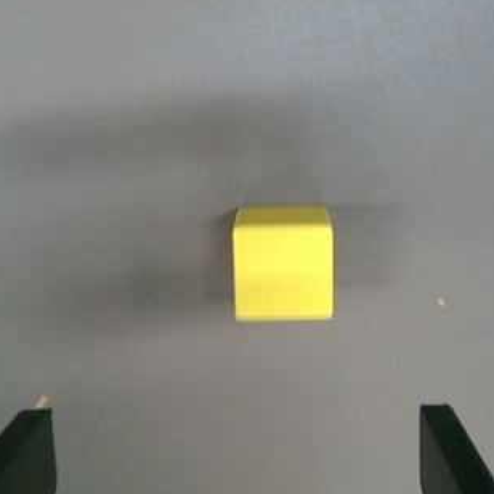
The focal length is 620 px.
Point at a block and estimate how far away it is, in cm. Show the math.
Position in the image: (281, 263)
Edges: (282, 208), (285, 320)
Apparent size = sqrt((285 - 282)**2 + (320 - 208)**2) = 112 px
Real size ~ 5.9 cm
Distance from the camera = focal length * real size / apparent size = 620 * 5.9 / 112 = 32.7 cm
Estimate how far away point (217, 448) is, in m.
0.382
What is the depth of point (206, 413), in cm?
37.7
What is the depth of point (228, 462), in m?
0.384
